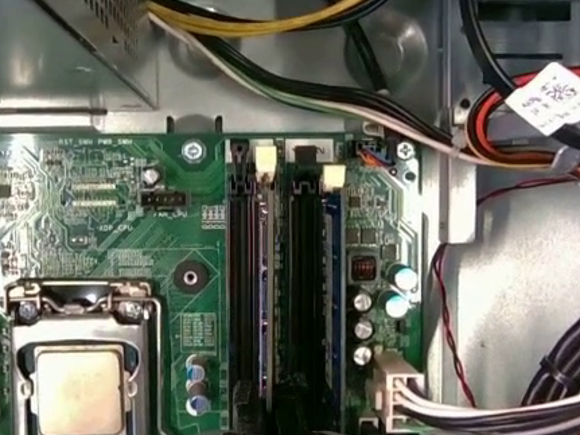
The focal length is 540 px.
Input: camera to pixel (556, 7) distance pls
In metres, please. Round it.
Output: 0.20 m
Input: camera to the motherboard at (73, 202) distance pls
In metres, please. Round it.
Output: 0.18 m
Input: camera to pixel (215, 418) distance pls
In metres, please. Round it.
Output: 0.18 m
